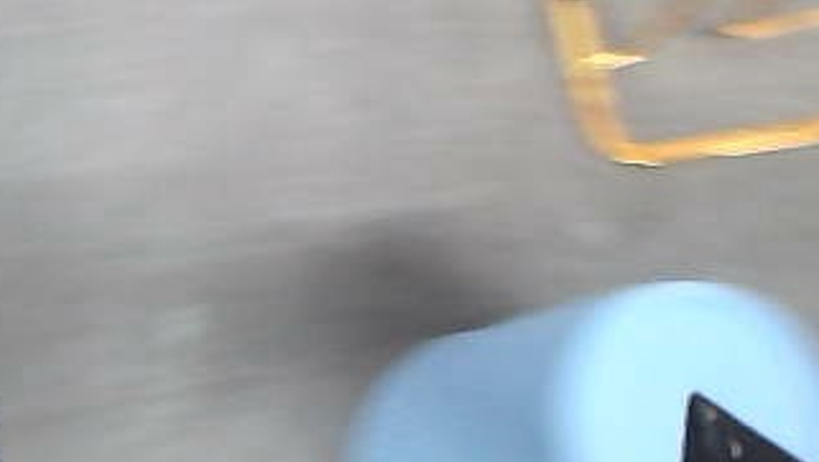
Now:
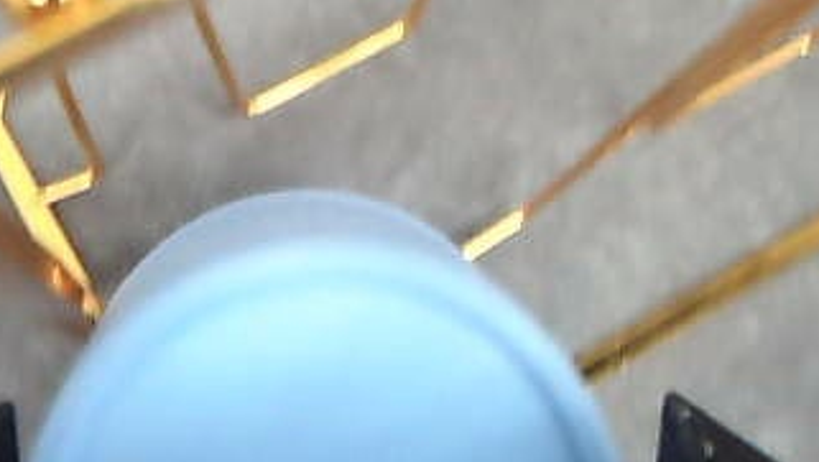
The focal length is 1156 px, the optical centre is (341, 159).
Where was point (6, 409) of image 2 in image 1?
on the gripper
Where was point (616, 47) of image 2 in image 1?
out of view
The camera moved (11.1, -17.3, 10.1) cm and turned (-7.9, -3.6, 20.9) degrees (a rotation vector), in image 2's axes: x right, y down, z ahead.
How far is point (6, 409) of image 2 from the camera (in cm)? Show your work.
In image 1: it moves with the camera, so can't triangulate
Estimated depth ≈ 13.2 cm
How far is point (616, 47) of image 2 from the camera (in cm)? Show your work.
In image 1: out of view, so can't triangulate
Estimated depth ≈ 28.2 cm
